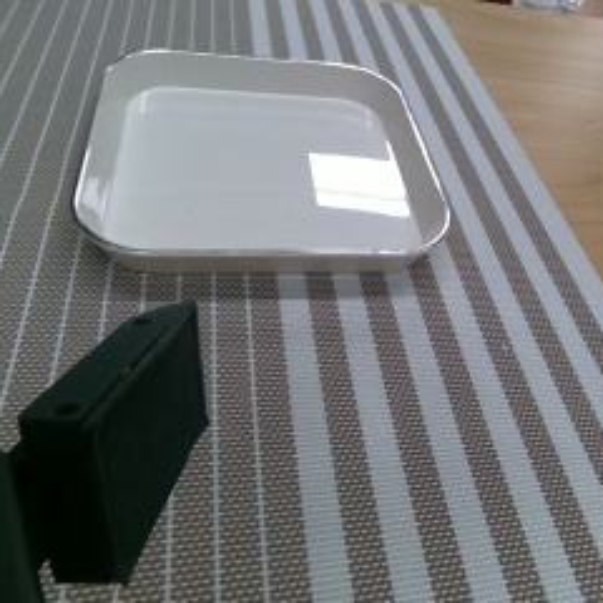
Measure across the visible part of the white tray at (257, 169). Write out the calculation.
Real size ≈ 15.4 cm
Edge pixels: (84, 160), (428, 160)
Apparent size = 428 - 84 = 344 px
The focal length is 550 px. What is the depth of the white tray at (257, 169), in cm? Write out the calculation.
Distance = focal length * real size / apparent size = 550 * 15.4 / 344 = 24.6 cm
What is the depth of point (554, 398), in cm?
20.7
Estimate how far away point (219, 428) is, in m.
0.175
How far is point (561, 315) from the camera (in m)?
0.237
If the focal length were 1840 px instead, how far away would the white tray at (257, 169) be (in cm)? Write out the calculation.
Distance = focal length * real size / apparent size = 1840 * 15.4 / 344 = 82.4 cm
